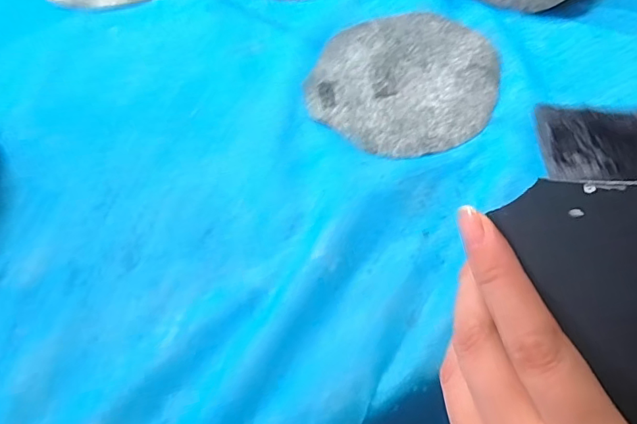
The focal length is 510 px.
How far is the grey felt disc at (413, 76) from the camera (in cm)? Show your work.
Edges: (304, 84), (499, 84)
Actual size ≈ 15.3 cm
Apparent size = 499 − 304 = 195 px
Depth = focal length × actual size ÷ apparent size = 510 × 15.3 ÷ 195 = 40.0 cm
